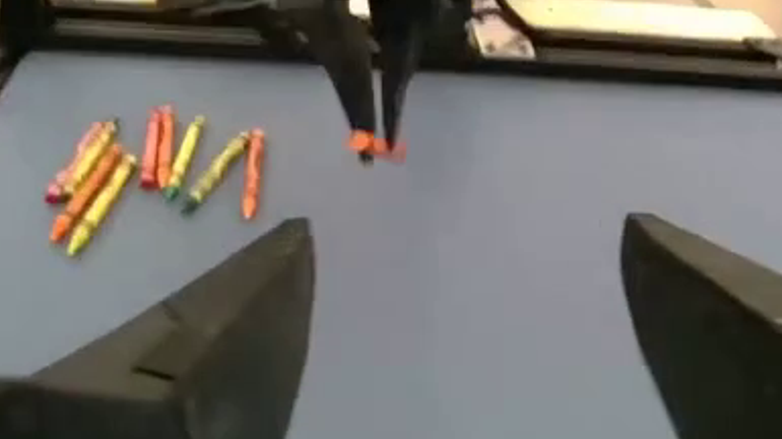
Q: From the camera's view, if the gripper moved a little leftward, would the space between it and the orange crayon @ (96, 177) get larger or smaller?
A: smaller
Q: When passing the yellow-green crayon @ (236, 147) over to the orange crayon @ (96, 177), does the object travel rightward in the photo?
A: no
